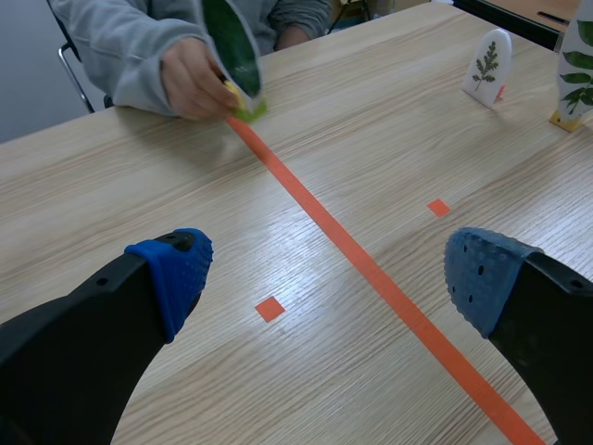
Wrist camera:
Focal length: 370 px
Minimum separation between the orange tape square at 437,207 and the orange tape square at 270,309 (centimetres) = 19.9
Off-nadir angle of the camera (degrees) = 38
